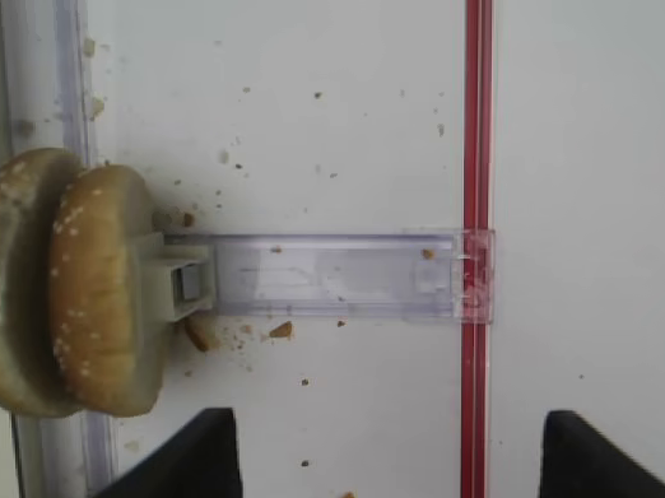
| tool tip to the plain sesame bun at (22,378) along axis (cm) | 6.2 |
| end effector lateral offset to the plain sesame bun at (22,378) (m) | 0.107 left |
